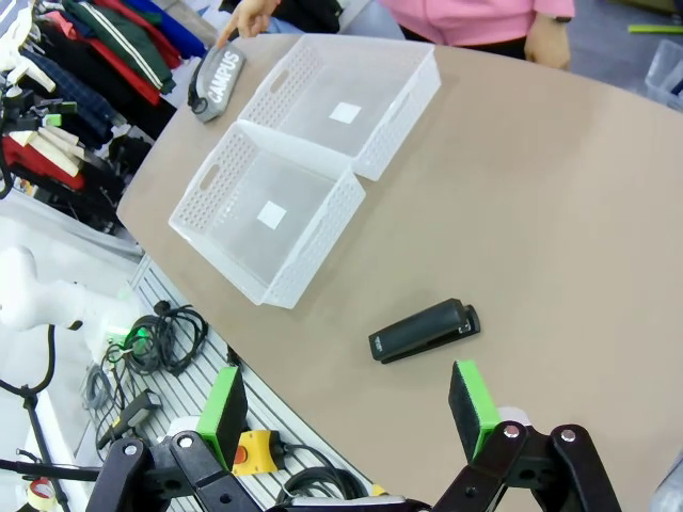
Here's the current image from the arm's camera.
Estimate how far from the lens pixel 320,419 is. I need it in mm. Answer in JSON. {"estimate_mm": 455}
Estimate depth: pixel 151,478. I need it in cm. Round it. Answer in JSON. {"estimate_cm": 8}
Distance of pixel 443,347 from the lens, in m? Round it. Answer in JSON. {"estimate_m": 0.42}
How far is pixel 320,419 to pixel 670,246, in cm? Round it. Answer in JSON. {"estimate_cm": 46}
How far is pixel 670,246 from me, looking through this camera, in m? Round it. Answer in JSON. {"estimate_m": 0.32}
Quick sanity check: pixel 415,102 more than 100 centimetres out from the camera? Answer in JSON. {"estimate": false}
